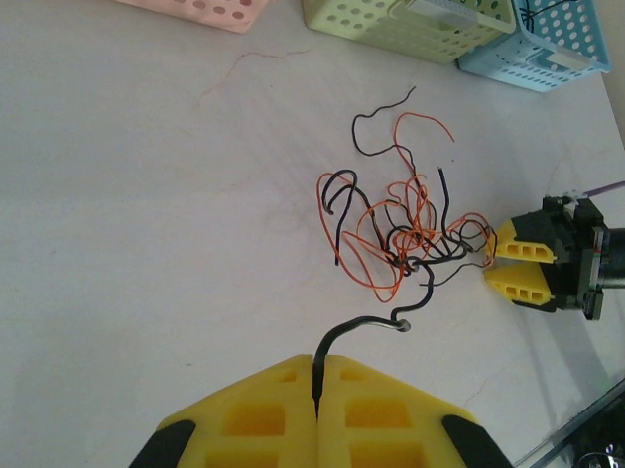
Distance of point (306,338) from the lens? 0.291 meters
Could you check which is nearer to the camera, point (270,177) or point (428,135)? point (270,177)
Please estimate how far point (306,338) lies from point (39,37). 0.264 meters
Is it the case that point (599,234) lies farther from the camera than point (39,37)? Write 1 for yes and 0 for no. 1
